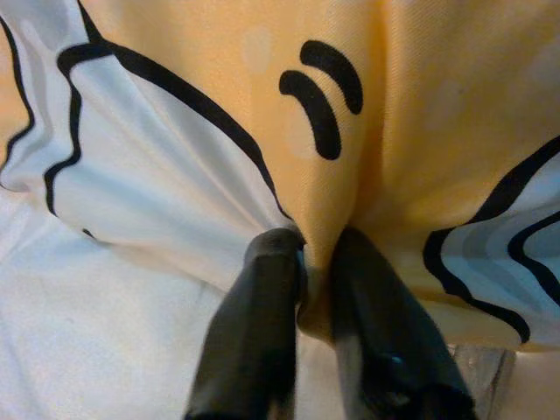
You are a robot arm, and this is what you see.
What distance separates the surface at column 336, row 240 from the camera, in inches? Number only. 3.1
Along the viewing direction, how far away is the surface at column 444, row 83, in inches? Number only. 2.6
whats closer to the camera the surface at column 360, row 105 or the surface at column 96, row 130 surface at column 360, row 105
